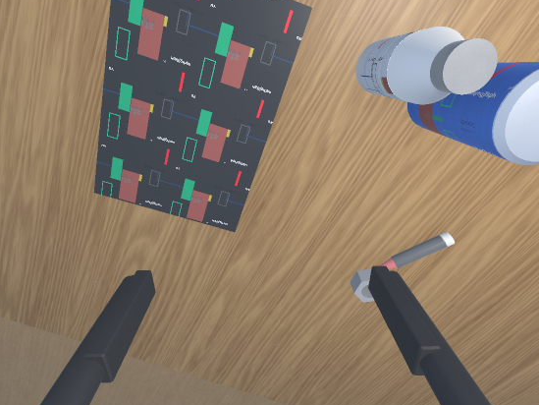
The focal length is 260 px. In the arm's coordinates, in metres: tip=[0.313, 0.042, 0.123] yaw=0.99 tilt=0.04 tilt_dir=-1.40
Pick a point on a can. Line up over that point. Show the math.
Can: at (512, 112)
Going straight down, the gripper lands at: (265, 142)
Gap right in the picture ≈ 0.157 m
Gap up in the picture ≈ 0.053 m
Picture right, in the arm's axes = (cos(yaw), sin(yaw)) = (cos(0.99), sin(0.99)) = (0.549, 0.836)
Picture up, in the arm's axes = (-sin(yaw), cos(yaw)) = (-0.836, 0.549)
Move = gap right × picture right + gap up × picture up = 0.157 × (0.549, 0.836) + 0.053 × (-0.836, 0.549) = (0.042, 0.160) m
Target = tip + move = (0.313, 0.042) + (0.042, 0.160) = (0.355, 0.202) m
Distance to move = √(0.042² + 0.160²) = 0.165 m
Lined up already (within 0.02 m)? 0.165 ≥ 0.02, so no
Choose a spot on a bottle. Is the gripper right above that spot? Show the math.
Bottle: at (426, 65)
Going straight down, the gripper lands at: (265, 142)
Gap right in the picture ≈ 0.104 m
Gap up in the picture ≈ 0.080 m
Picture right, in the arm's axes = (cos(yaw), sin(yaw)) = (cos(0.99), sin(0.99)) = (0.549, 0.836)
Picture up, in the arm's axes = (-sin(yaw), cos(yaw)) = (-0.836, 0.549)
Move = gap right × picture right + gap up × picture up = 0.104 × (0.549, 0.836) + 0.080 × (-0.836, 0.549) = (-0.010, 0.131) m
Target = tip + move = (0.313, 0.042) + (-0.010, 0.131) = (0.303, 0.173) m
Distance to move = √((-0.010)² + 0.131²) = 0.131 m
Lined up (within 0.02 m)? 0.131 ≥ 0.02, so no
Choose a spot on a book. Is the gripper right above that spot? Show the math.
Book: at (189, 84)
Going straight down, the gripper lands at: (265, 142)
Gap right in the picture ≈ -0.072 m
Gap up in the picture ≈ 0.065 m
Picture right, in the arm's axes = (cos(yaw), sin(yaw)) = (cos(0.99), sin(0.99)) = (0.549, 0.836)
Picture up, in the arm's axes = (-sin(yaw), cos(yaw)) = (-0.836, 0.549)
Move = gap right × picture right + gap up × picture up = -0.072 × (0.549, 0.836) + 0.065 × (-0.836, 0.549) = (-0.094, -0.025) m
Target = tip + move = (0.313, 0.042) + (-0.094, -0.025) = (0.219, 0.017) m
Distance to move = √((-0.094)² + (-0.025)²) = 0.097 m
Lined up (within 0.02 m)? 0.097 ≥ 0.02, so no
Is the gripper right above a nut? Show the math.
Nut: at (359, 282)
Going straight down, the gripper lands at: (265, 142)
Gap right in the picture ≈ 0.127 m
Gap up in the picture ≈ -0.190 m
Picture right, in the arm's axes = (cos(yaw), sin(yaw)) = (cos(0.99), sin(0.99)) = (0.549, 0.836)
Picture up, in the arm's axes = (-sin(yaw), cos(yaw)) = (-0.836, 0.549)
Move = gap right × picture right + gap up × picture up = 0.127 × (0.549, 0.836) + (-0.190) × (-0.836, 0.549) = (0.229, 0.002) m
Target = tip + move = (0.313, 0.042) + (0.229, 0.002) = (0.542, 0.044) m
Distance to move = √(0.229² + 0.002²) = 0.229 m
Lined up (within 0.02 m)? 0.229 ≥ 0.02, so no
